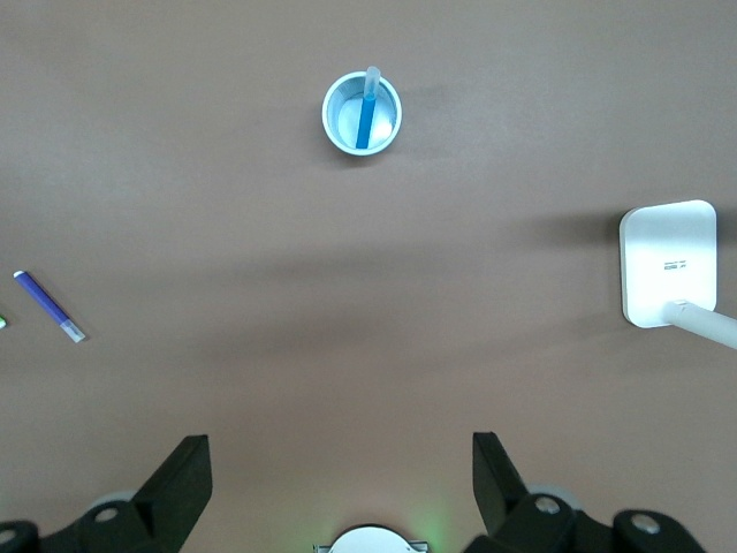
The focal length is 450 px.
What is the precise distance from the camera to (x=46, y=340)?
67.9 centimetres

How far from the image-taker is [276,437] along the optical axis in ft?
2.289

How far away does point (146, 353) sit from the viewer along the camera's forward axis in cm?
67.7

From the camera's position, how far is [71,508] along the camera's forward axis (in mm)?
742

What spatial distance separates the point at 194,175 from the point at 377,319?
32.8cm

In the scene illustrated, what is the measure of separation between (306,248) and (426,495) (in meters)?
0.436

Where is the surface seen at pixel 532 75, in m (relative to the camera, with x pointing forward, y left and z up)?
(0.574, -0.209, 0.263)

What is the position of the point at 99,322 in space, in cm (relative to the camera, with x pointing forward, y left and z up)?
(66.9, 41.1, -6.6)

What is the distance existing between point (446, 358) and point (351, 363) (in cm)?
14.0

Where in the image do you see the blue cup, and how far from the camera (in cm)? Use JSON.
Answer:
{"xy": [336, 115], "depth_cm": 56.7}

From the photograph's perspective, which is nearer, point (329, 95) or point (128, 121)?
point (329, 95)

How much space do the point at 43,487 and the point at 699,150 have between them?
44.07 inches

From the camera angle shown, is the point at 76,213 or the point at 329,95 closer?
the point at 329,95

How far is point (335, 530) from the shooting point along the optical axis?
729 millimetres

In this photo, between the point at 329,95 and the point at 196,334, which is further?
the point at 196,334

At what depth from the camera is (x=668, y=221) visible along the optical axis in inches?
23.26

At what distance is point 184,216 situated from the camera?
0.631 meters

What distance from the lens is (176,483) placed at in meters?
0.123
